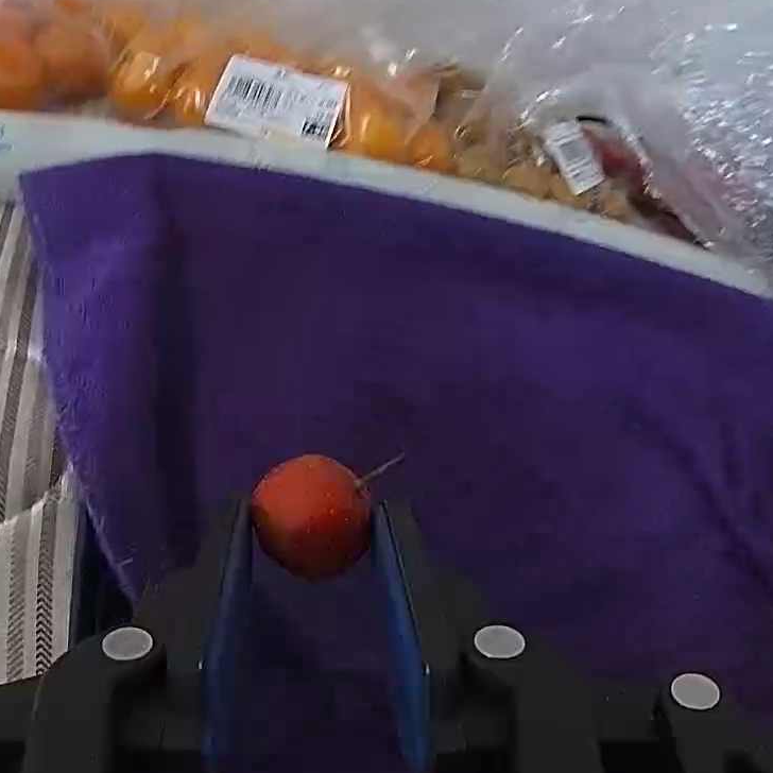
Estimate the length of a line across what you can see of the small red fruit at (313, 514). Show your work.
Physical size ~ 2.4 cm
Endpoints: (301, 455), (326, 578)
Size in pixels = sqrt((326 - 301)**2 + (578 - 455)**2) = 126 px
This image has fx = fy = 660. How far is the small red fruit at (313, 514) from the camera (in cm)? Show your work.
Distance = focal length * physical size / size in pixels = 660 * 2.4 / 126 = 12.6 cm
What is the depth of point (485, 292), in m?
0.249
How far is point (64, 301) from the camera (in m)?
0.167
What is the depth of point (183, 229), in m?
0.202
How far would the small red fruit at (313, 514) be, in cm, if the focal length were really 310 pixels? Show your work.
Distance = focal length * physical size / size in pixels = 310 * 2.4 / 126 = 5.9 cm
